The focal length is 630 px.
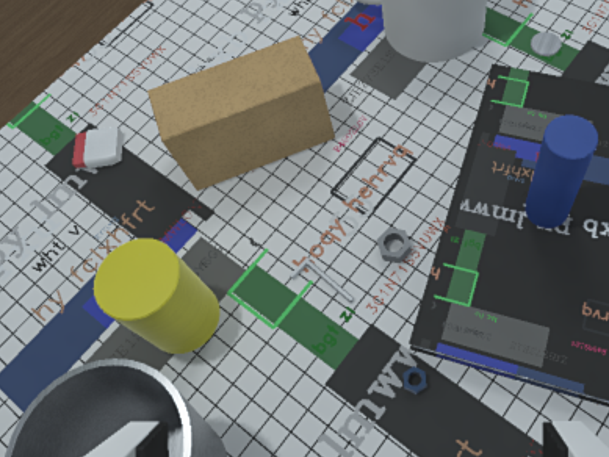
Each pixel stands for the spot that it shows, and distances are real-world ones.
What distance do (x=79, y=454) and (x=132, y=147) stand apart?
22.6 centimetres

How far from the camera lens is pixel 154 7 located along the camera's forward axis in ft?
1.776

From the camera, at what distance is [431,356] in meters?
0.373

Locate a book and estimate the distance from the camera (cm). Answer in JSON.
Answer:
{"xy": [580, 273], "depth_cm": 36.2}

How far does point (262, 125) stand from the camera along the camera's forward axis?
41.4 cm

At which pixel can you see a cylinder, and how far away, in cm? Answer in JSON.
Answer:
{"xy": [157, 296], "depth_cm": 34.4}

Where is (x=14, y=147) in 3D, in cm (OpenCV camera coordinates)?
(-21.5, -6.1, 50.1)

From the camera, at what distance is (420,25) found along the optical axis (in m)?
0.434

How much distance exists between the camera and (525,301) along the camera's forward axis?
0.362 meters

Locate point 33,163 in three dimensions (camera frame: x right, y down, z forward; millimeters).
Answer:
(-197, -48, 492)

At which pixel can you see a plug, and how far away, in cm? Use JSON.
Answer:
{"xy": [97, 147], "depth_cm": 47.4}

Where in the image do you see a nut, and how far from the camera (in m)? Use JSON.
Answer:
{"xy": [390, 237], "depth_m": 0.405}

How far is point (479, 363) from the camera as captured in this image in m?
0.352

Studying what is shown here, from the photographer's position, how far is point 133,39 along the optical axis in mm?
529

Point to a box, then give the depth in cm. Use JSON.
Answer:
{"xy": [243, 113], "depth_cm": 39.8}

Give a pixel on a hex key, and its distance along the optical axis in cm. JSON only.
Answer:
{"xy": [323, 276], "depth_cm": 40.5}

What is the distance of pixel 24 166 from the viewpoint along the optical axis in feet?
1.614
